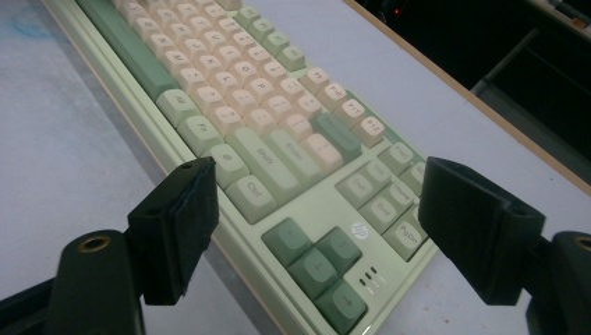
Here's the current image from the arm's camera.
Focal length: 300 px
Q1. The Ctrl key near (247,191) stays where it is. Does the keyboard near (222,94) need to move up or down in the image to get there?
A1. down

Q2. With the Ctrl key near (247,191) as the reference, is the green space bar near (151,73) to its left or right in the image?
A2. left

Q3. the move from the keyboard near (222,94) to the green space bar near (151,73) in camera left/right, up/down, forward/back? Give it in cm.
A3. left by 3.9 cm, then up by 0.9 cm, then back by 1.5 cm

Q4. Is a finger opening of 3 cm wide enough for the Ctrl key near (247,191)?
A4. yes

